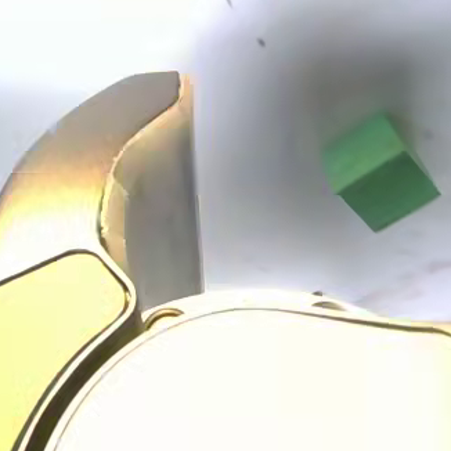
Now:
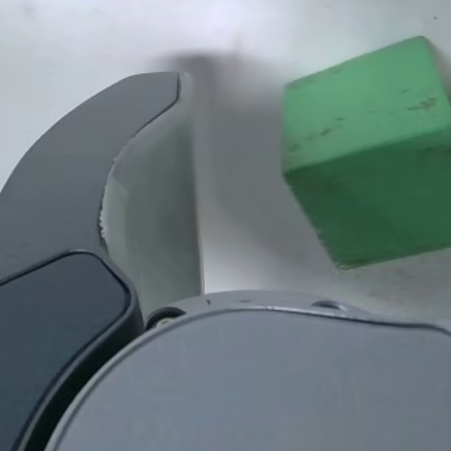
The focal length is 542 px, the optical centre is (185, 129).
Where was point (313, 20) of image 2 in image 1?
[321, 120]
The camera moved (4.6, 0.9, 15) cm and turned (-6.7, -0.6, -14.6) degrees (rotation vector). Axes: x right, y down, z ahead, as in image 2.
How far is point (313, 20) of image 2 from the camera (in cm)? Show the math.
In image 1: (321, 120)
Lens distortion: small
Without the rotation = (321, 120) rotated by (6.7, 0.6, 14.6) degrees = (334, 93)
Parallax in y = 93 − 20 = 73 px
Pixels from centre = 93 − 129 = -36 px
Depth = (focal length × move down − pixels from centre × move ahead) ÷ parallax = (542 × 0.9 − (-36) × 15) ÷ 73 = (487.8 − (-540)) ÷ 73 = 1027.8 ÷ 73 = 14.1 cm
